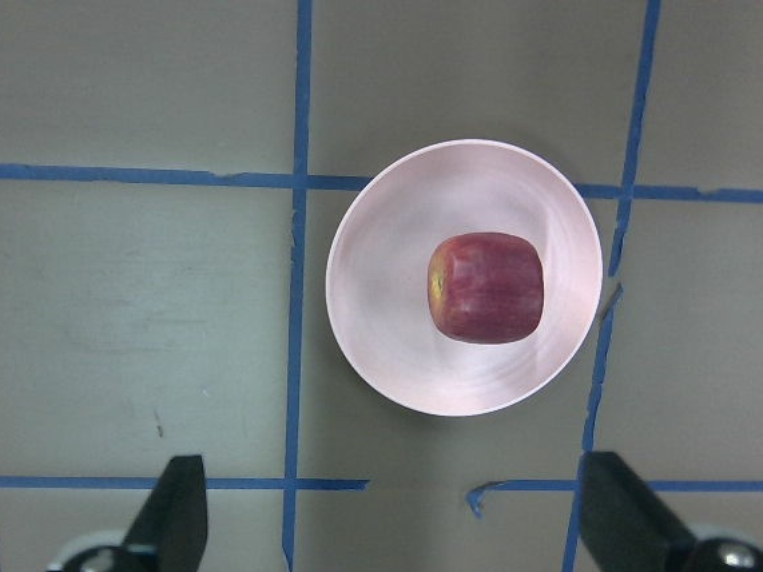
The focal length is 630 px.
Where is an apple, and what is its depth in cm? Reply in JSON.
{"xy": [485, 274], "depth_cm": 38.7}
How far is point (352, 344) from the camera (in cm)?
44.8
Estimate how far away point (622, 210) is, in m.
0.459
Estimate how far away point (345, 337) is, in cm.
44.5
